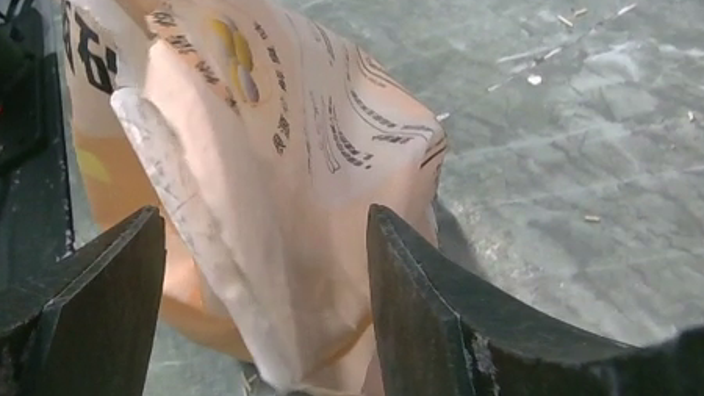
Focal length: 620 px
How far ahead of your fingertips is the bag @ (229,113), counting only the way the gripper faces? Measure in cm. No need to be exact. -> About 2 cm.
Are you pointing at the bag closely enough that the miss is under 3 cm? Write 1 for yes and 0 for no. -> 1
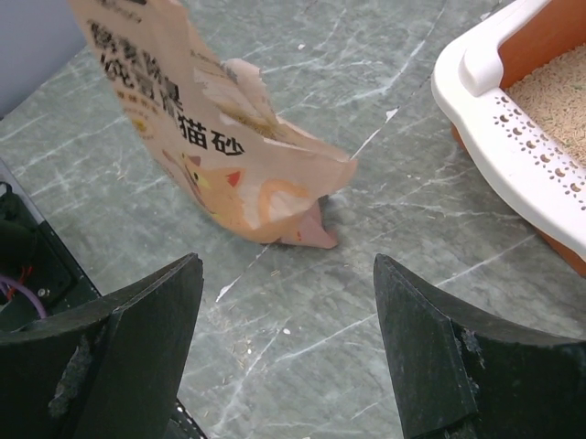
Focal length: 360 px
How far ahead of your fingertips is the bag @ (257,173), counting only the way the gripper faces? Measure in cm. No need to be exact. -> About 13 cm.
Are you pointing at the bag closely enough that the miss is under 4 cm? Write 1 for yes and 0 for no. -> 0
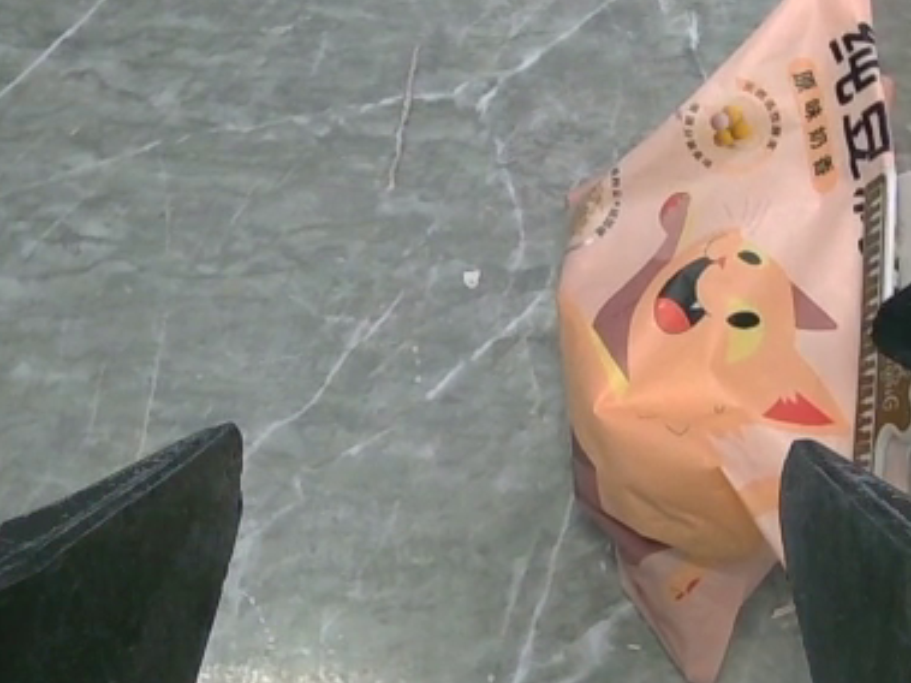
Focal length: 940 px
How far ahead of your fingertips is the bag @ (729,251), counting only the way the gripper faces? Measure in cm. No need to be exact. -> About 18 cm.
